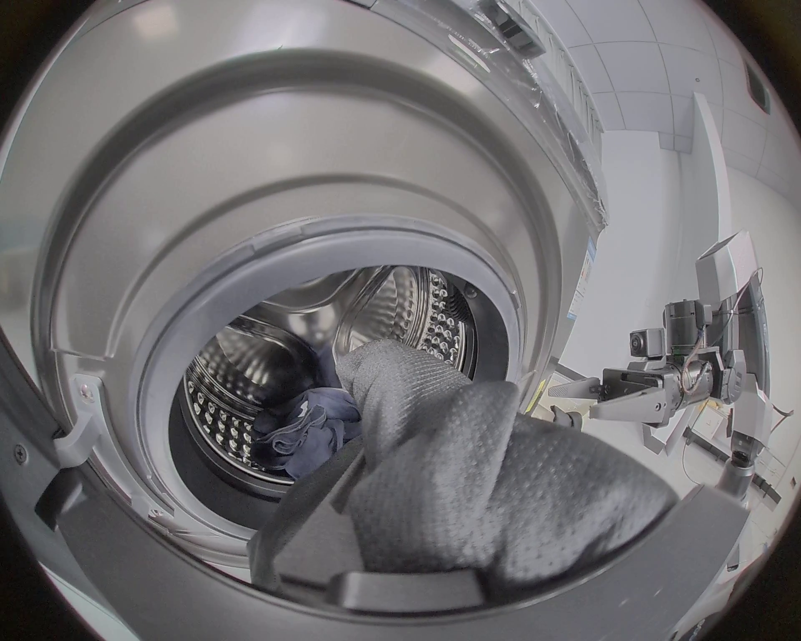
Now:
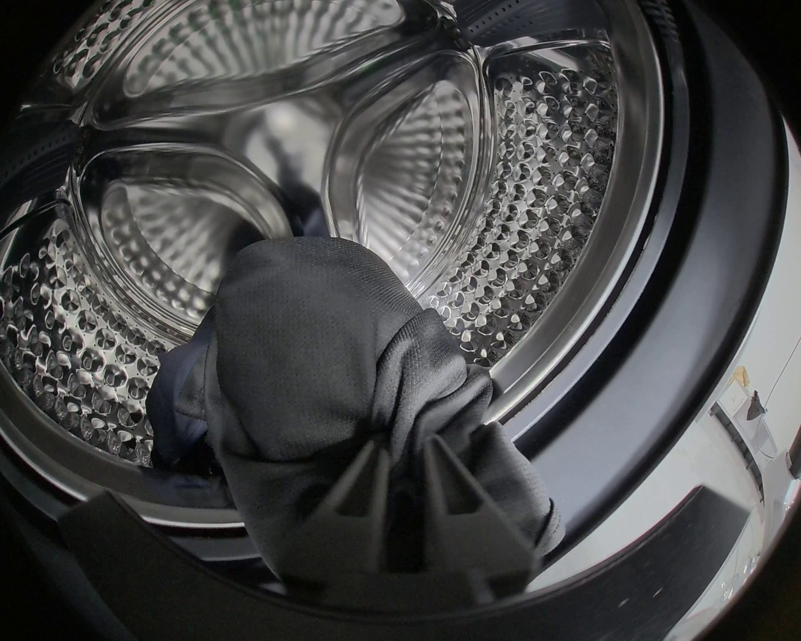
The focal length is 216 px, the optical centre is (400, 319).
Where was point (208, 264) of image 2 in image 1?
[263, 374]
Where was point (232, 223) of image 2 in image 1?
[281, 354]
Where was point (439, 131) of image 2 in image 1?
[393, 294]
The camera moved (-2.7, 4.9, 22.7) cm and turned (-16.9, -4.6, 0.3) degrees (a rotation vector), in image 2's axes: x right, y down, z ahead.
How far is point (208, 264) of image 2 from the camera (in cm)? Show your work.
In image 1: (263, 374)
Lens distortion: too large to triangulate
Depth by eye ≈ 18.1 cm
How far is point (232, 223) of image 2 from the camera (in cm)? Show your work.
In image 1: (281, 354)
Lens distortion: too large to triangulate
Depth by eye ≈ 17.1 cm
